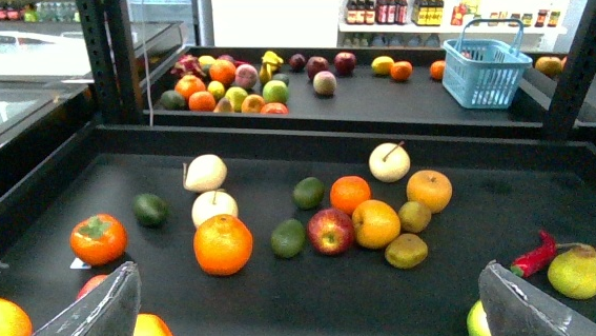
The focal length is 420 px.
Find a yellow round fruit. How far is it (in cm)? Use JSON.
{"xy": [374, 223], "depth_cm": 71.6}
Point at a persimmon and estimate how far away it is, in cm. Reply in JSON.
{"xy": [99, 237], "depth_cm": 67.6}
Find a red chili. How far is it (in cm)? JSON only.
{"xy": [535, 255], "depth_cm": 69.2}
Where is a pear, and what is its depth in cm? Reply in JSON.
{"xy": [575, 270], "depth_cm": 62.3}
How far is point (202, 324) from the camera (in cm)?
60.4
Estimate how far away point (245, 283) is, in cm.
67.2
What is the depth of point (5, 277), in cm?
68.6
